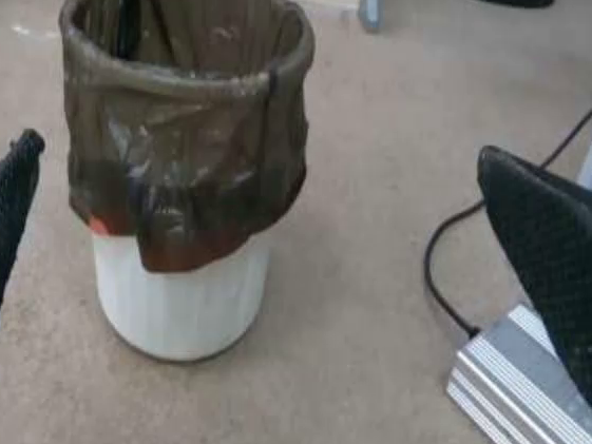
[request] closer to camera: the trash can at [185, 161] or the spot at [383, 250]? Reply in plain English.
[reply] The trash can at [185, 161], by the look of it.
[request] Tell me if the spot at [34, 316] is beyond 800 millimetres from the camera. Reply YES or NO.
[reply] NO
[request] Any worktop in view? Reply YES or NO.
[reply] NO
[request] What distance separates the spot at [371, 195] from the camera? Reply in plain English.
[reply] 813 millimetres or so.
